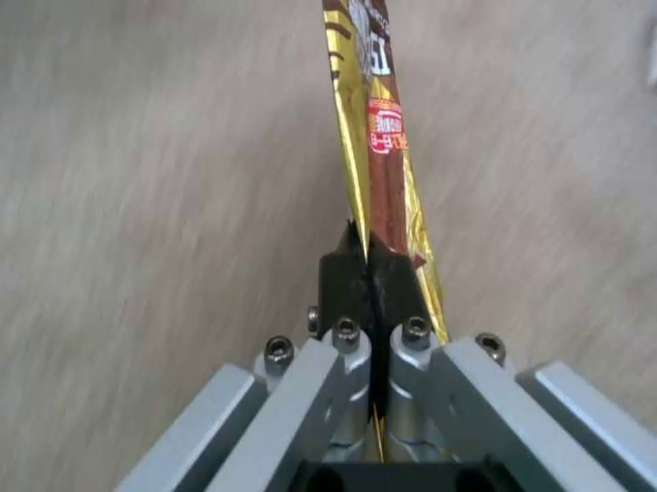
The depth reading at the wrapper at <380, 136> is 14cm.
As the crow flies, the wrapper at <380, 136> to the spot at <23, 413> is 16cm.
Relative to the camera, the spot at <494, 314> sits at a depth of 18cm.
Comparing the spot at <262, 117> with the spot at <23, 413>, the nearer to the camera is the spot at <23, 413>.
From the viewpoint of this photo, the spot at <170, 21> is 28cm away.
